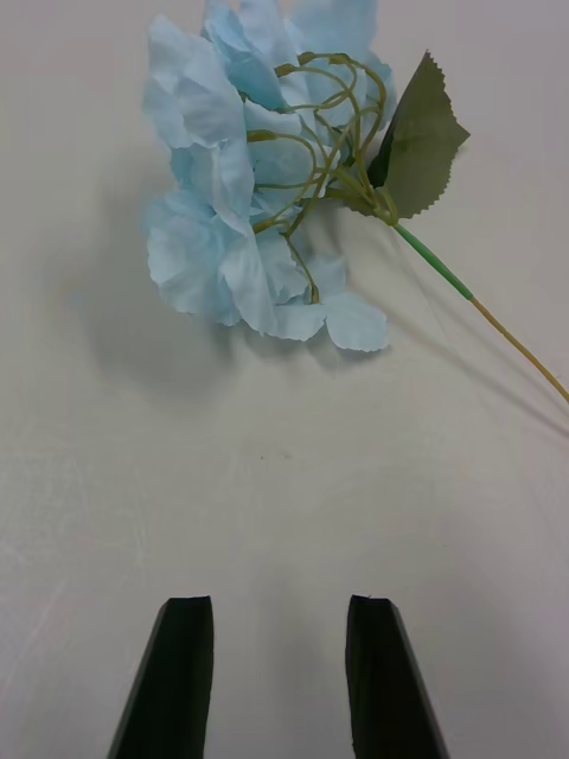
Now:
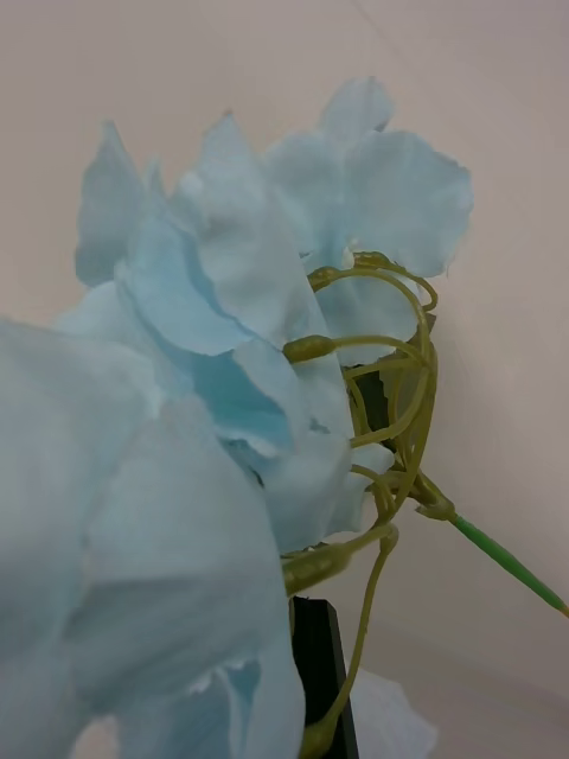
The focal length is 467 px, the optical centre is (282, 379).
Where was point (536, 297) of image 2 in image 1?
[422, 381]
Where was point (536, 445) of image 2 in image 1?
[390, 548]
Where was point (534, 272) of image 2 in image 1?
[425, 354]
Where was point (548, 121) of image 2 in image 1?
[467, 211]
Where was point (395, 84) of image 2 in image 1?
hidden
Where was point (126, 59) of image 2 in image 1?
[43, 63]
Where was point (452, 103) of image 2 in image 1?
hidden
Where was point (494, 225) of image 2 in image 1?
[393, 299]
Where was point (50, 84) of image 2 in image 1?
out of view
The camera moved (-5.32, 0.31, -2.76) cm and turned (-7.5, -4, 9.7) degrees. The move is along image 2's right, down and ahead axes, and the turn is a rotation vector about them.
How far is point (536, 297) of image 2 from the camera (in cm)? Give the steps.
In image 1: (422, 381)
Lens distortion: small
Without the rotation = (422, 381) rotated by (7.5, 4, -9.7) degrees = (453, 292)
Shift in x = 453 − 536 = -83 px
Pixels from centre = 453 − 282 = 171 px
Depth = (focal length × move right − pixels from centre × move ahead) ÷ shift = (467 × (-5.32) − 171 × (-2.76)) ÷ (-83) = (-2484.44 − (-471.96)) ÷ (-83) = -2012.48 ÷ (-83) = 24.2 cm
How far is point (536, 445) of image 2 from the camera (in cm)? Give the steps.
In image 1: (390, 548)
Lens distortion: small
Without the rotation = (390, 548) rotated by (7.5, 4, -9.7) degrees = (442, 462)
Shift in x = 442 − 536 = -94 px
Pixels from centre = 442 − 282 = 160 px
Depth = (focal length × move right − pixels from centre × move ahead) ÷ shift = (467 × (-5.32) − 160 × (-2.76)) ÷ (-94) = (-2484.44 − (-441.6)) ÷ (-94) = -2042.84 ÷ (-94) = 21.7 cm
